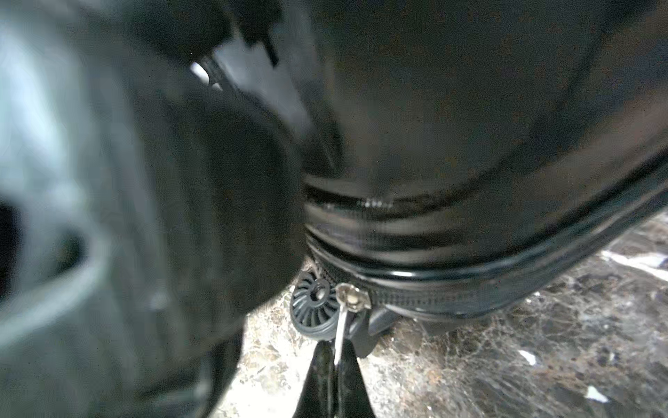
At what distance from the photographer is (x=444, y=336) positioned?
0.523ft

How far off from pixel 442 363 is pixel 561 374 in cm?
6.1

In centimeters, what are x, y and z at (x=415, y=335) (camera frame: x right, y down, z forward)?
(6.0, 8.1, 16.5)

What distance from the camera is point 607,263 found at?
14.6 cm

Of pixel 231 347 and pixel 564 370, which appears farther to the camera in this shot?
pixel 564 370

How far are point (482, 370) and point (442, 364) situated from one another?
0.02 meters

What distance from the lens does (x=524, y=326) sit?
147 mm

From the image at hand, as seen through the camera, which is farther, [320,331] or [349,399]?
[320,331]

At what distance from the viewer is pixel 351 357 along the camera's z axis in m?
0.08

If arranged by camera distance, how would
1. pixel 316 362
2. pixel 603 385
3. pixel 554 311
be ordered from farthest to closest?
pixel 554 311, pixel 603 385, pixel 316 362

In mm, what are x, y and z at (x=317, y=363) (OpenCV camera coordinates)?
(-4, 46, 77)

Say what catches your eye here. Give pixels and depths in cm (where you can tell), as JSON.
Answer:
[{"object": "wheel", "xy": [312, 307], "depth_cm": 16.9}, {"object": "slider", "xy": [351, 294]}]

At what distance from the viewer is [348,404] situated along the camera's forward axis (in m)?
0.06

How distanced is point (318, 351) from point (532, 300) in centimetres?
15.2

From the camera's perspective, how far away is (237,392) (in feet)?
0.63

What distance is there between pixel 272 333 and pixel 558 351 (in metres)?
0.20

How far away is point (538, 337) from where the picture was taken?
0.465ft

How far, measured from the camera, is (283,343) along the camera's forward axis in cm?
19.7
